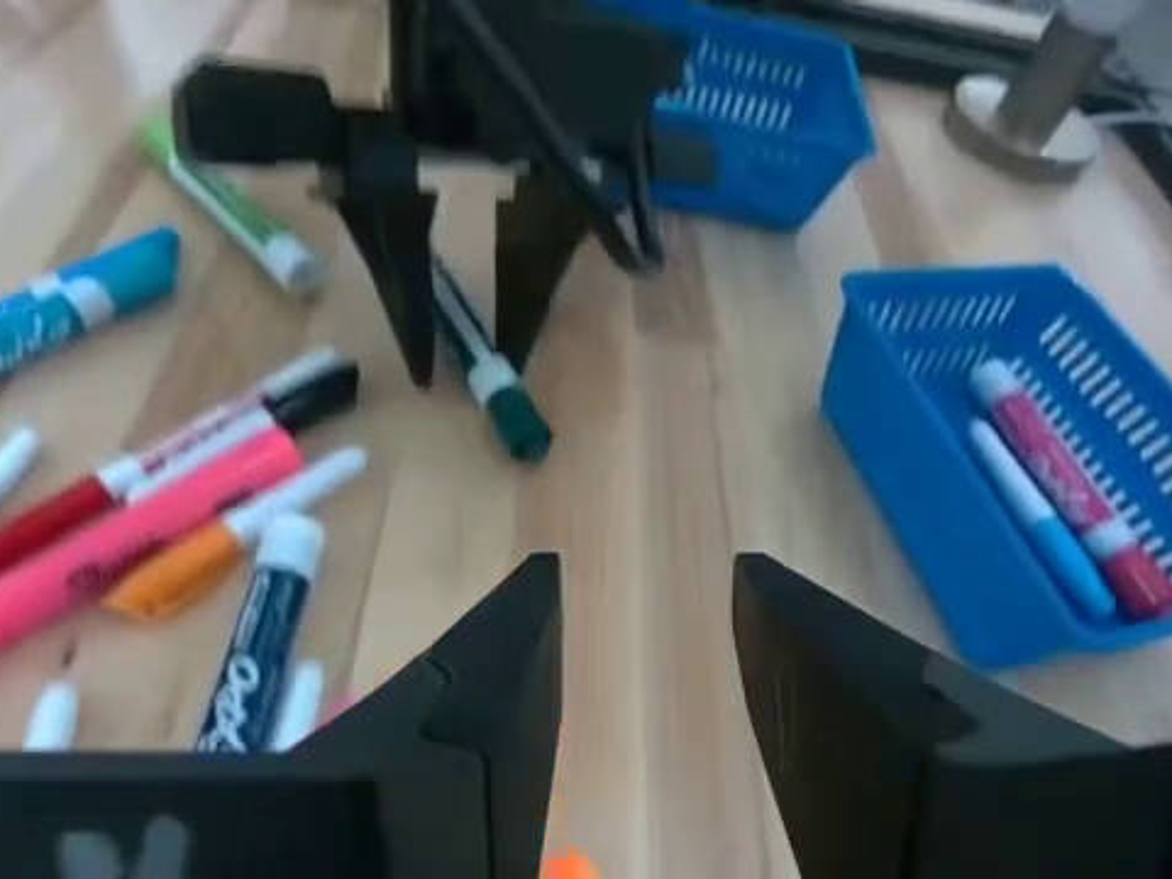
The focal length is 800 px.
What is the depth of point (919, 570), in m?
0.284
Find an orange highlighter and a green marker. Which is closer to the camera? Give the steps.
Orange highlighter: pixel (186, 570), depth ≈ 23.0 cm
Green marker: pixel (262, 235), depth ≈ 31.3 cm
Comparison: 23.0 < 31.3
Closer to the camera: orange highlighter
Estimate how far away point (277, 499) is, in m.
0.249
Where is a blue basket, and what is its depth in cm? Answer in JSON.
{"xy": [941, 318], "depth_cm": 32.9}
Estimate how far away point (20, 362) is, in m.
0.267
